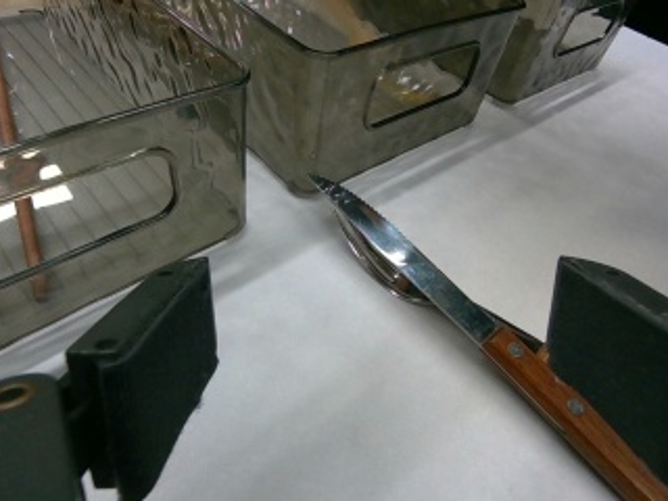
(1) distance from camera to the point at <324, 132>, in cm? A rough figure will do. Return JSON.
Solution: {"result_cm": 20}
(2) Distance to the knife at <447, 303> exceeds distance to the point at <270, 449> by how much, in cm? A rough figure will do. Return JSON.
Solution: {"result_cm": 3}
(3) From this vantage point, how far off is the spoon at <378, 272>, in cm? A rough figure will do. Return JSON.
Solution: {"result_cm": 20}
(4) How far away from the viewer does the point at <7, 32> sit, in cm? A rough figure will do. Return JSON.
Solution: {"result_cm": 30}
